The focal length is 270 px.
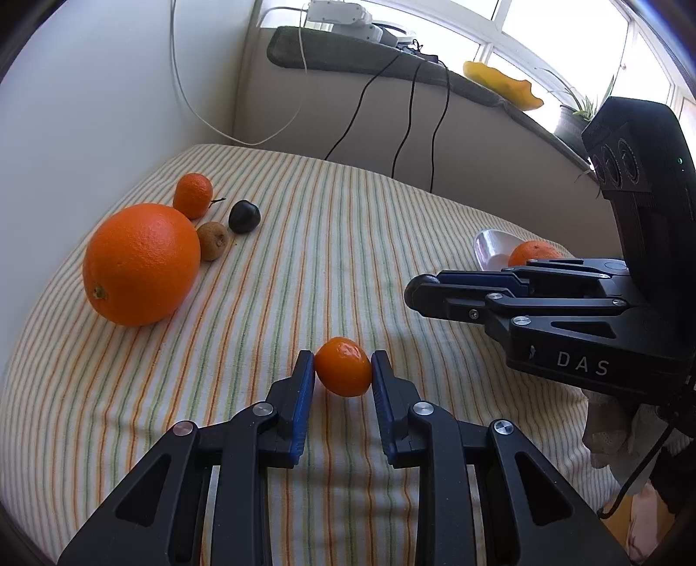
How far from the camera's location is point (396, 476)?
0.342 ft

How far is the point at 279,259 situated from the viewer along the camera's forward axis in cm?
18.5

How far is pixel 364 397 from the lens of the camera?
5.26 inches

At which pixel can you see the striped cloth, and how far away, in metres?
(331, 244), 0.213 metres

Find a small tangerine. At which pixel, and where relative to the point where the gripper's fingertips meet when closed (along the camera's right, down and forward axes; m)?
[192, 195], offset (-0.117, -0.109, 0.047)

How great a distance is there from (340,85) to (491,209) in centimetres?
40.6

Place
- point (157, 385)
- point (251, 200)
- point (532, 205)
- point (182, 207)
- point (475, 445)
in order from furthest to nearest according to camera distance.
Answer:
point (532, 205) → point (251, 200) → point (182, 207) → point (157, 385) → point (475, 445)

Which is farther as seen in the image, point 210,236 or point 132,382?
point 210,236

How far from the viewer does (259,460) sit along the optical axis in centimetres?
6.4

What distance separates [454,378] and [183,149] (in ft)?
1.316

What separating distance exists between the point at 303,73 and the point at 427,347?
0.455 metres

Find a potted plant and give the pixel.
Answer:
[574,113]

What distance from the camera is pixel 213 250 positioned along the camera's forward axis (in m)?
0.163

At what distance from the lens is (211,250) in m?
0.162

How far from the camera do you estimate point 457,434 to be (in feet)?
0.211

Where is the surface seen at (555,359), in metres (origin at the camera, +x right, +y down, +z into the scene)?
(0.070, 0.023, 0.065)

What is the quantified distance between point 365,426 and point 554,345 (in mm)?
95

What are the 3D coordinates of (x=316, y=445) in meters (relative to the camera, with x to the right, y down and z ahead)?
(-0.012, 0.072, 0.109)

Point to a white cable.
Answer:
[183, 87]

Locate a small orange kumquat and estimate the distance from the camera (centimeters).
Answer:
(344, 367), 11.3 centimeters

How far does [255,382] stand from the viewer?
125 millimetres

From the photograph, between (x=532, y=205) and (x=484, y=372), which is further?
(x=532, y=205)

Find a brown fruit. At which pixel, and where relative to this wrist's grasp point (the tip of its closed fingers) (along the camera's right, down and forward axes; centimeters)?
(212, 240), offset (-8.6, -6.7, 3.0)
